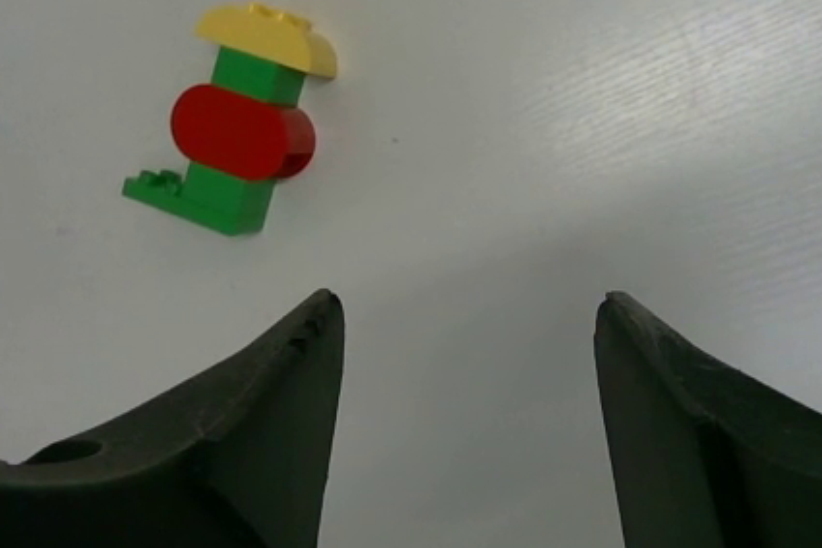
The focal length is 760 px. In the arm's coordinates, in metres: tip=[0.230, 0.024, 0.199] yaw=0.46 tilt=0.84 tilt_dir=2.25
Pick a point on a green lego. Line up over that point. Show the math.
Green lego: at (260, 78)
Where the gripper would land: (576, 227)
Offset right in the image ≈ -0.138 m
Offset up in the image ≈ 0.068 m
Image right, in the arm's axes = (cos(yaw), sin(yaw)) = (cos(0.46), sin(0.46)) = (0.896, 0.444)
Image up, in the arm's axes = (-sin(yaw), cos(yaw)) = (-0.444, 0.896)
Move = offset right * image right + offset up * image up = -0.138 * (0.896, 0.444) + 0.068 * (-0.444, 0.896) = (-0.154, 0.000) m
Goal = tip + move = (0.230, 0.024) + (-0.154, 0.000) = (0.076, 0.024) m
Length of the move = sqrt((-0.154)^2 + 0.000^2) = 0.154 m
Lined up to begin with (within 0.02 m)? 0.154 >= 0.02, so no
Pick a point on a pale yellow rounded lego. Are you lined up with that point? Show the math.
Pale yellow rounded lego: at (267, 33)
Where the gripper would land: (576, 227)
Offset right in the image ≈ -0.134 m
Offset up in the image ≈ 0.089 m
Image right, in the arm's axes = (cos(yaw), sin(yaw)) = (cos(0.46), sin(0.46)) = (0.896, 0.444)
Image up, in the arm's axes = (-sin(yaw), cos(yaw)) = (-0.444, 0.896)
Move = offset right * image right + offset up * image up = -0.134 * (0.896, 0.444) + 0.089 * (-0.444, 0.896) = (-0.160, 0.020) m
Goal = tip + move = (0.230, 0.024) + (-0.160, 0.020) = (0.070, 0.044) m
Length of the move = sqrt((-0.160)^2 + 0.020^2) = 0.161 m
Lined up (within 0.02 m)? 0.161 >= 0.02, so no
